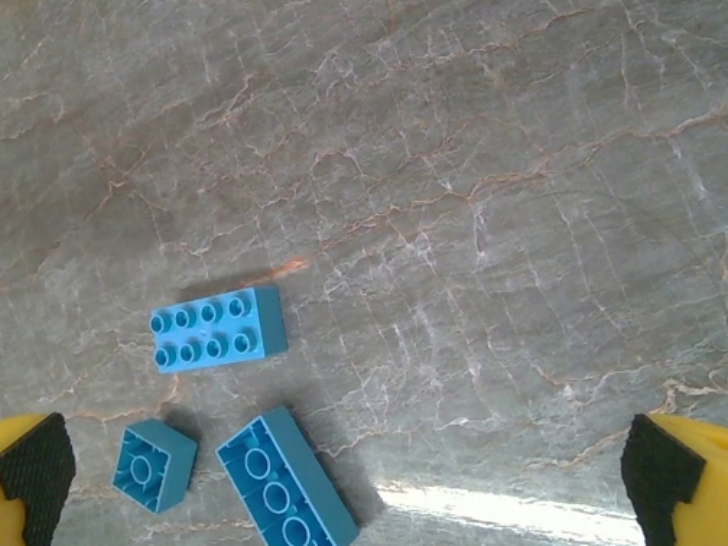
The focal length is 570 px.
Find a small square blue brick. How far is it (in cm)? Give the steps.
Location: (156, 455)
Opposite edges: (144, 505), (164, 426)
Apparent span = sqrt((164 - 144)^2 + (505 - 426)^2) = 81 px
Physical span ≈ 3.7 cm
Depth = focal length * physical span / apparent span = 570 * 3.7 / 81 = 26.0 cm
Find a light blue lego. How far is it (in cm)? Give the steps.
Location: (304, 522)
Opposite edges: (250, 515), (322, 472)
Apparent span = sqrt((322 - 250)^2 + (515 - 472)^2) = 84 px
Physical span ≈ 3.6 cm
Depth = focal length * physical span / apparent span = 570 * 3.6 / 84 = 24.4 cm
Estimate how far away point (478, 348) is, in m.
0.23
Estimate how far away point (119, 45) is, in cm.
32.7
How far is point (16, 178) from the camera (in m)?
0.36
